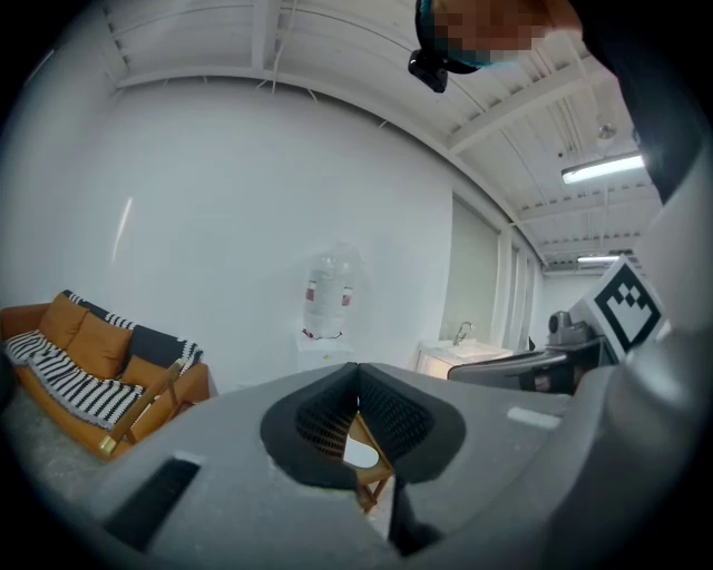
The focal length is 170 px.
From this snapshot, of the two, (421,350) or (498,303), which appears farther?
(498,303)

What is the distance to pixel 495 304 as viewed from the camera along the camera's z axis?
242.2 cm

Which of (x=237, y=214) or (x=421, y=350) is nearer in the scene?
(x=237, y=214)

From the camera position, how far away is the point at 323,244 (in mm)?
1068

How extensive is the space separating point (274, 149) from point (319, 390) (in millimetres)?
1429

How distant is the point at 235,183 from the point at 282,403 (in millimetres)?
1285

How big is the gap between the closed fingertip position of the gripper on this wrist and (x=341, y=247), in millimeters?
853

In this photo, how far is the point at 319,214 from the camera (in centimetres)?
105.7

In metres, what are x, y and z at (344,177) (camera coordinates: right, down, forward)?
(-0.094, -0.777, 1.130)

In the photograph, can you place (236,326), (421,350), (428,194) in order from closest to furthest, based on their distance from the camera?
(236,326) < (421,350) < (428,194)

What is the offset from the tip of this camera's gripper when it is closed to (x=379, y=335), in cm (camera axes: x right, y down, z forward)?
(15.6, 34.9, 111.0)

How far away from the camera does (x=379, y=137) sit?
1.27 meters

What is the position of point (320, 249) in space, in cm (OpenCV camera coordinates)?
(-23.9, -20.8, 105.9)

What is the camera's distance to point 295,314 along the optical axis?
1.00m

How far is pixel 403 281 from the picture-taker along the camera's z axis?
1319 mm

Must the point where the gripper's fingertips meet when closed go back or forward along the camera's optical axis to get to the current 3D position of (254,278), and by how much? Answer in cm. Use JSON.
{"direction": "forward", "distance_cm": 79.8}

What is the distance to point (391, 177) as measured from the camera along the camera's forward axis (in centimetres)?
130.2

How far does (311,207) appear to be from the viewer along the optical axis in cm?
103.8

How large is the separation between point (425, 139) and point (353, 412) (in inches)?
84.25

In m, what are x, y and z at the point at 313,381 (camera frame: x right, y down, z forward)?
(-0.024, 0.055, 0.084)

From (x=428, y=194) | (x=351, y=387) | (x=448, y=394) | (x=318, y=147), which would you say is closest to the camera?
(x=448, y=394)

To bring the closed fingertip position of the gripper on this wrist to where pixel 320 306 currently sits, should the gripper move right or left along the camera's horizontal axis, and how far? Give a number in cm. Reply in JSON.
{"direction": "left", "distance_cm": 19.3}

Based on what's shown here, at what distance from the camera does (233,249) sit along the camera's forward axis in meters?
0.86

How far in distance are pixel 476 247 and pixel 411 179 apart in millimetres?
1496

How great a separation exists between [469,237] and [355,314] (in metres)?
2.00

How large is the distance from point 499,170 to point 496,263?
60.76 inches
